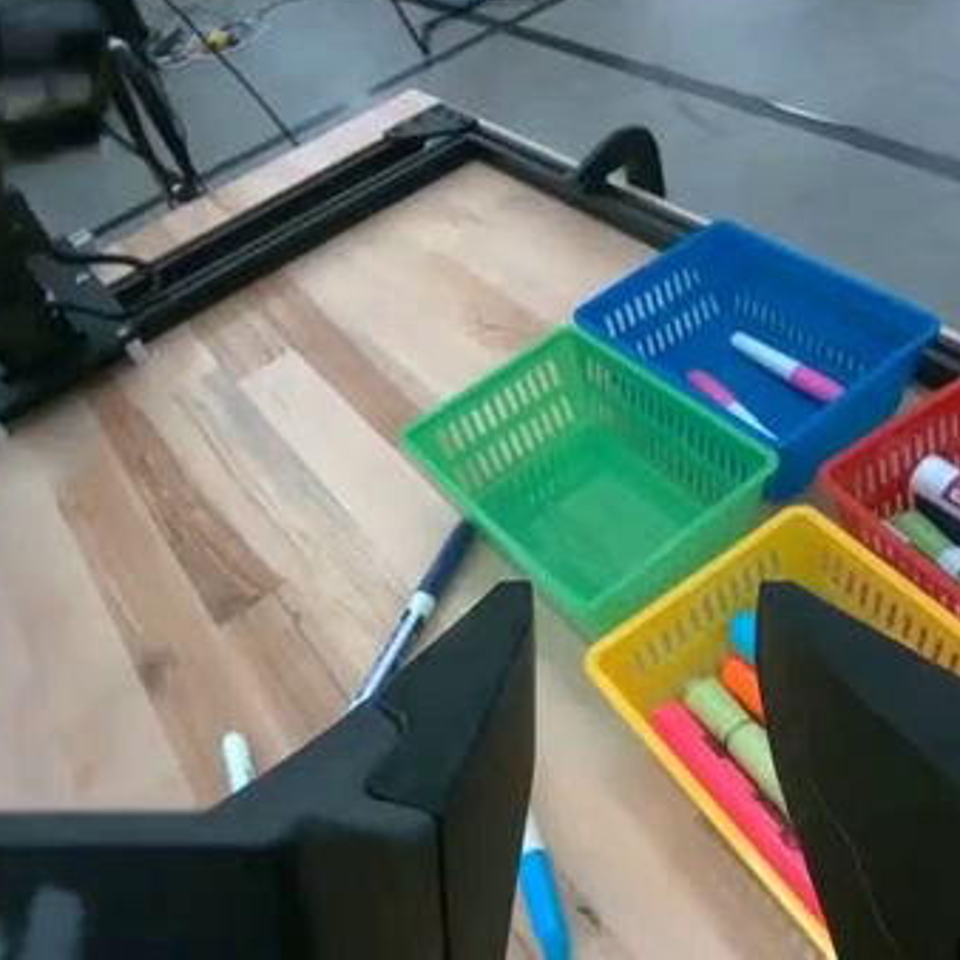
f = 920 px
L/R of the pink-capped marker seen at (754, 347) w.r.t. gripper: Right
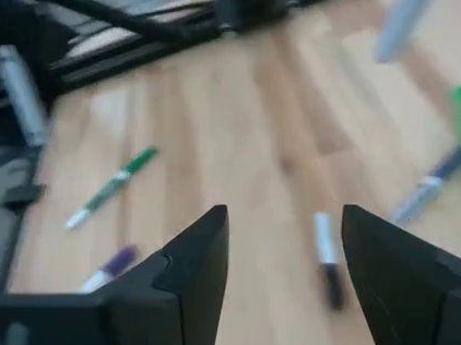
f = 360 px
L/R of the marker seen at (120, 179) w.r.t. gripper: Left
